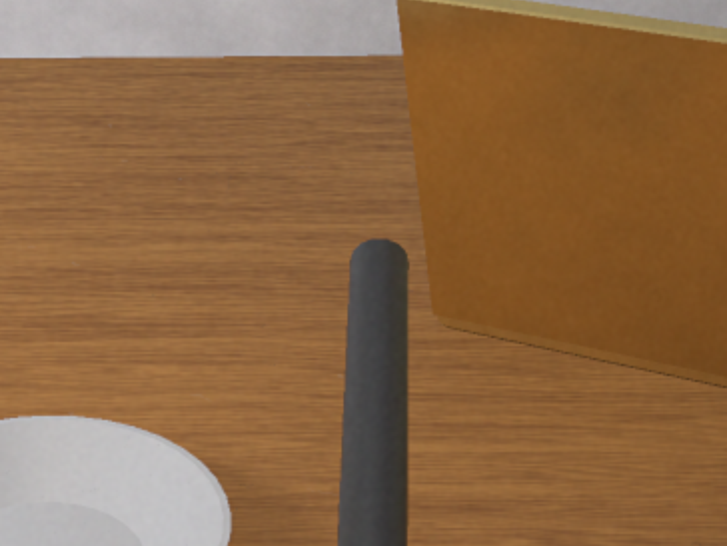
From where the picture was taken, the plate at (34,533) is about 693mm away.
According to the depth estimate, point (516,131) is 740mm from the camera.
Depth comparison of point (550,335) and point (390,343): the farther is point (550,335).
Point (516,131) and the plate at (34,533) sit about 255mm from each other.
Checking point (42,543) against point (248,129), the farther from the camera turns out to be point (248,129).
